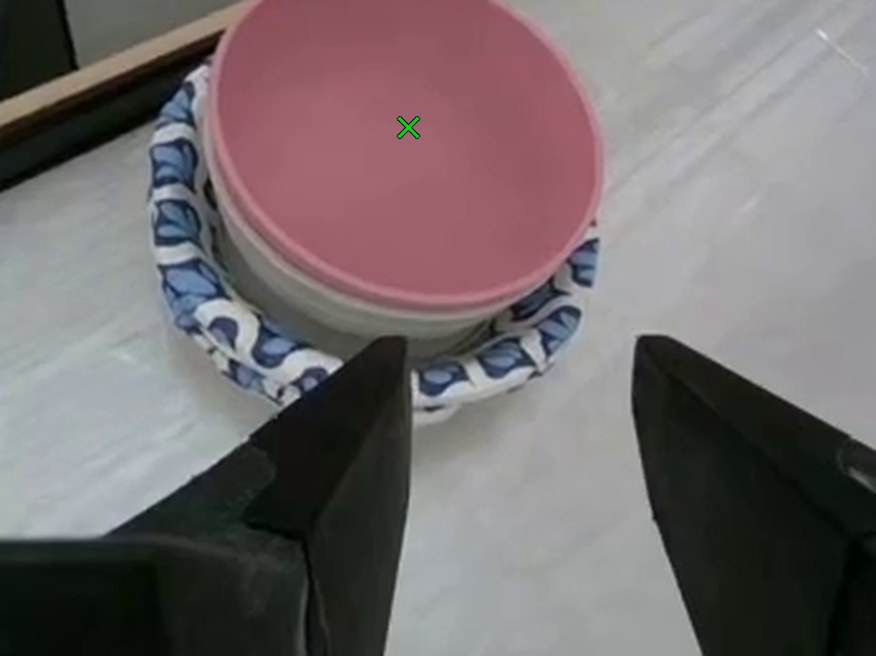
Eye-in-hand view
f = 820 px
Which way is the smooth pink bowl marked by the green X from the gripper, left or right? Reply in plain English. The answer is left.
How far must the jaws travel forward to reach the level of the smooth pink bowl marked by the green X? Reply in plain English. Something like 9 in.
